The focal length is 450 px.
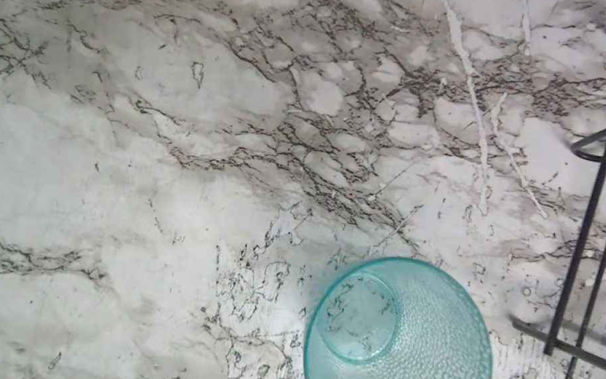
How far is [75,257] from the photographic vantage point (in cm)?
27.2

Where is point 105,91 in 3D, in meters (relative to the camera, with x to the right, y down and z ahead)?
(-0.127, -0.059, 0.281)

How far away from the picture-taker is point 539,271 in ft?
0.951

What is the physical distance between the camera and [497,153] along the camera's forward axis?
294 millimetres

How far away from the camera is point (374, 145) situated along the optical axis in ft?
0.949

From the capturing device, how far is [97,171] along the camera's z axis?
0.277 metres

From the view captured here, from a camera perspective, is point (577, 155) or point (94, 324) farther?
point (577, 155)

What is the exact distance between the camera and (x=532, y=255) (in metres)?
0.290

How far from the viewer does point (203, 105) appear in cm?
28.5

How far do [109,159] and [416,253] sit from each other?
0.660ft

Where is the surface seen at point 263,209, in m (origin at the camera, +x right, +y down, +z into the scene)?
(-0.025, 0.012, 0.282)

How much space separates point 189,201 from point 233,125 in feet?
0.176

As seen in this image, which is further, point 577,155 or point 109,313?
point 577,155

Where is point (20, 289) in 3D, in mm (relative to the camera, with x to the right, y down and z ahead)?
(-173, 57, 269)

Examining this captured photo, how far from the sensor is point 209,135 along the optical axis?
0.283 meters

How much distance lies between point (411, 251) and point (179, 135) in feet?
0.533

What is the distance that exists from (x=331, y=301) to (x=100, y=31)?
219mm

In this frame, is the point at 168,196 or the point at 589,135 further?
the point at 589,135

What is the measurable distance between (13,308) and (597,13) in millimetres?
417

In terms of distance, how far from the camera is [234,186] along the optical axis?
0.282m

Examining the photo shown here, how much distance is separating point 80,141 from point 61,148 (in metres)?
0.013
